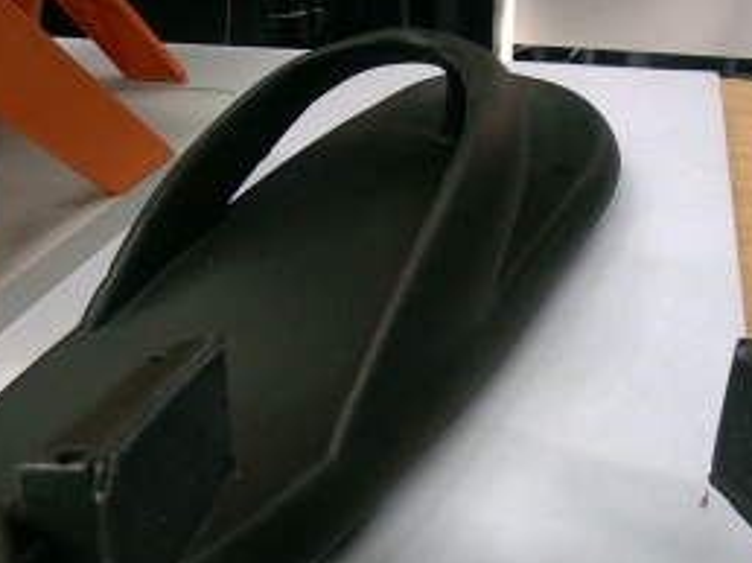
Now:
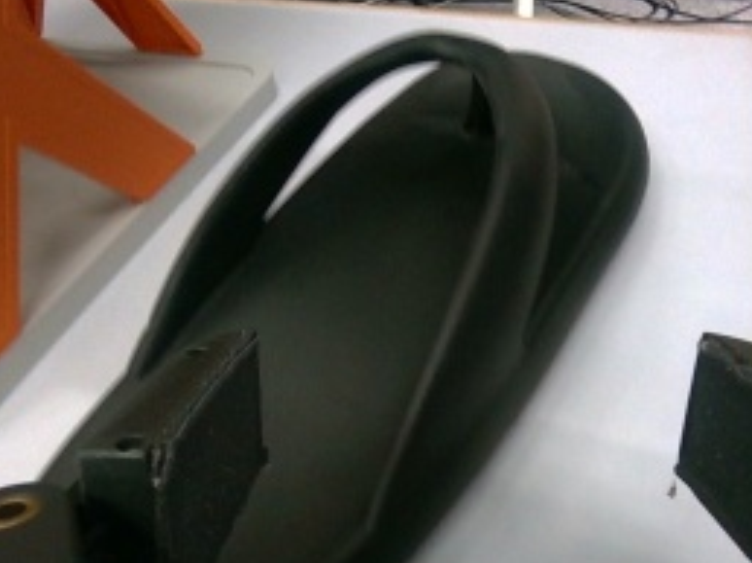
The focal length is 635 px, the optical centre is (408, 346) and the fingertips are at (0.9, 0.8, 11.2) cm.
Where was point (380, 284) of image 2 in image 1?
[347, 258]
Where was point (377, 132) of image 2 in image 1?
[352, 134]
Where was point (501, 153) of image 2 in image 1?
[471, 124]
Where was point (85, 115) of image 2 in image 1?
[64, 97]
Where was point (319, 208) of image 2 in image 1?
[287, 194]
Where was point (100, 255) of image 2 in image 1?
[68, 239]
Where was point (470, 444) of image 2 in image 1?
[438, 387]
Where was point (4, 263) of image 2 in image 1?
out of view
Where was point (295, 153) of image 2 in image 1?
[269, 136]
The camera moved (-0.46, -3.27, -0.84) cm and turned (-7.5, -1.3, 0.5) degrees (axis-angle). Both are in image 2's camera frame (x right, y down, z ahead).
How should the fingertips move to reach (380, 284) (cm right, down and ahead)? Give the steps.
Match in image 1: (347, 258)
Lens distortion: small
With the camera's turn undone = (347, 258) rotated by (7.5, 1.3, -0.5) degrees = (359, 172)
Disparity in y = 172 - 284 = -112 px
Pixels from centre = 172 - 346 = -174 px
Depth = (focal length * move down - pixels from centre * move ahead) / disparity = (635 * (-3.27) - (-174) * (-0.84)) / (-112) = (-2076.45 - 146.16) / (-112) = -2222.61 / (-112) = 19.8 cm
Right of the camera = (x - centre x) * depth / focal length = (380 - 408) * 19.8 / 635 = -0.9 cm
Down from the camera = (y - centre y) * depth / focal length = (284 - 346) * 19.8 / 635 = -1.9 cm
From the fingertips = (right, down, depth) - fingertips = (-0.9, -1.9, 19.8) - (0.9, 0.8, 11.2) = (-1.8, -2.7, 8.6) cm
Between the fingers? no
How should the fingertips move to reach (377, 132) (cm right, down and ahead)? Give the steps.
Match in image 1: (352, 134)
Lens distortion: small
With the camera's turn undone = (352, 134) rotated by (7.5, 1.3, -0.5) degrees = (362, 38)
Disparity in y = 38 - 132 = -94 px
Pixels from centre = 38 - 346 = -308 px
Depth = (focal length * move down - pixels from centre * move ahead) / disparity = (635 * (-3.27) - (-308) * (-0.84)) / (-94) = (-2076.45 - 258.72) / (-94) = -2335.17 / (-94) = 24.8 cm
Right of the camera = (x - centre x) * depth / focal length = (377 - 408) * 24.8 / 635 = -1.2 cm
Down from the camera = (y - centre y) * depth / focal length = (132 - 346) * 24.8 / 635 = -8.4 cm
From the fingertips = (right, down, depth) - fingertips = (-1.2, -8.4, 24.8) - (0.9, 0.8, 11.2) = (-2.1, -9.2, 13.6) cm
Between the fingers? no
